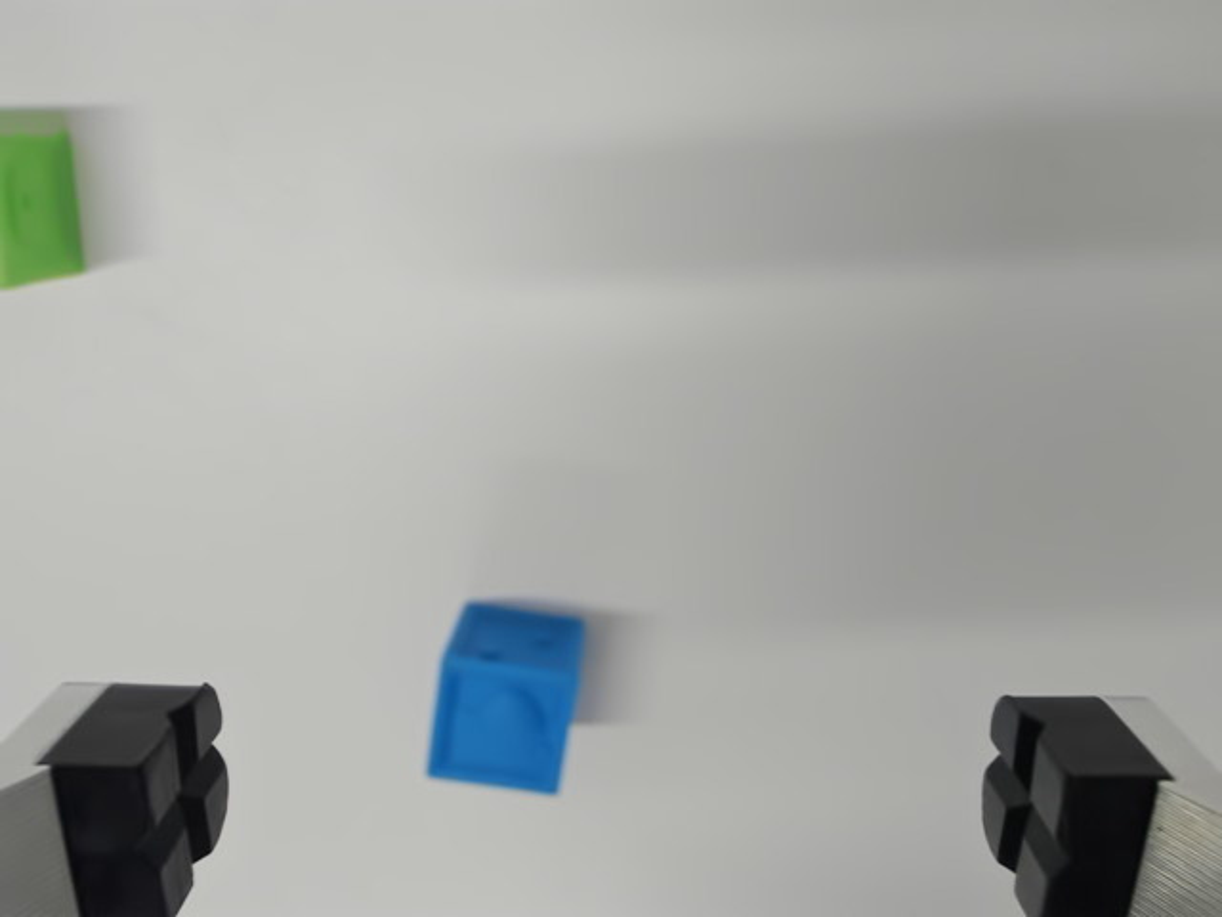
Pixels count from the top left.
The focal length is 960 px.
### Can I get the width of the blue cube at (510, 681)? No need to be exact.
5 cm.

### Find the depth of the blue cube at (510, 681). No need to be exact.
38 cm.

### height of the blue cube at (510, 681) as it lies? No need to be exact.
5 cm.

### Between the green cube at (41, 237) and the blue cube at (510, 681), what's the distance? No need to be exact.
24 cm.

